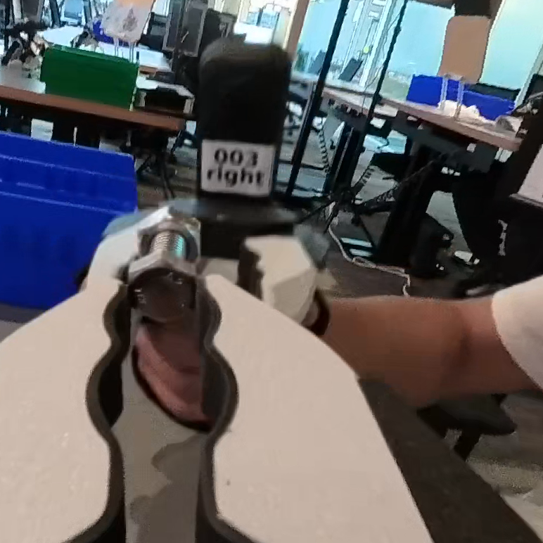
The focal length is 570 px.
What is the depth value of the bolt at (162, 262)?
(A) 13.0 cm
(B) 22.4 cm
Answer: A
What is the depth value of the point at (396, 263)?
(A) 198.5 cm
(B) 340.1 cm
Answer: B
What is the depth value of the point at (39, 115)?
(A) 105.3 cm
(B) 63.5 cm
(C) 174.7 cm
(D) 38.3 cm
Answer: C
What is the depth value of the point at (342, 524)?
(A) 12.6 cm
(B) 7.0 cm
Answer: B
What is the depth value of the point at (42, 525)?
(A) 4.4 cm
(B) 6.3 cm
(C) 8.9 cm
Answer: B
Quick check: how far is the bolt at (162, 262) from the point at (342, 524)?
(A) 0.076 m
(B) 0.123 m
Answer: A
